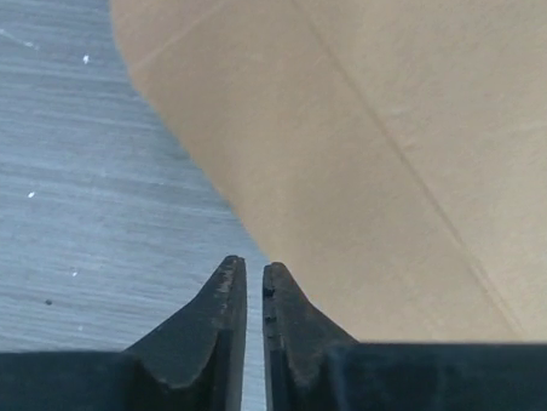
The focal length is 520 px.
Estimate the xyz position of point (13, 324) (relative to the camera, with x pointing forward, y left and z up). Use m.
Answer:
(0.274, 0.139, -0.063)

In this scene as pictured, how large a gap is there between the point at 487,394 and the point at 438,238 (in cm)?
16.8

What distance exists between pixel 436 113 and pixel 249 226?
0.077 m

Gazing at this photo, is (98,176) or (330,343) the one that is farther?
(98,176)

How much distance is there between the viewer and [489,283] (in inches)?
7.72

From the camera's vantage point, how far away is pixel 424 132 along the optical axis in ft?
0.615

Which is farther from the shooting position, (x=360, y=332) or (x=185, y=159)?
(x=185, y=159)

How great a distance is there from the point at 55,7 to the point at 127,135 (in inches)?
2.62

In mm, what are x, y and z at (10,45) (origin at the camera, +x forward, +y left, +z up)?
(244, 125, 76)

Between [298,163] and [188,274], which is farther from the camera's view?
[188,274]

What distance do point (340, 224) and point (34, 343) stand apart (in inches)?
7.39

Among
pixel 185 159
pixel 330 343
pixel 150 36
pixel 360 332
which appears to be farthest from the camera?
pixel 185 159

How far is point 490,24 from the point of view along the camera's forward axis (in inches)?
7.10

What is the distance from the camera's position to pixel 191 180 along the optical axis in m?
0.256

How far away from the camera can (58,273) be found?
26.7 centimetres

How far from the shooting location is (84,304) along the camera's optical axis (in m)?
0.271

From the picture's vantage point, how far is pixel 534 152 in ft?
0.617

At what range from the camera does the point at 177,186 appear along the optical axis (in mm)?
257

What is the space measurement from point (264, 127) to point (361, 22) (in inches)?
1.93

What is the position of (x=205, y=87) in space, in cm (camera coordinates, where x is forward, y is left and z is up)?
(17.8, 2.3, 4.0)

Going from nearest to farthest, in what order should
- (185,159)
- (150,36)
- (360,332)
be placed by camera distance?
(150,36), (360,332), (185,159)

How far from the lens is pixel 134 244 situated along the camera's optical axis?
26.4cm
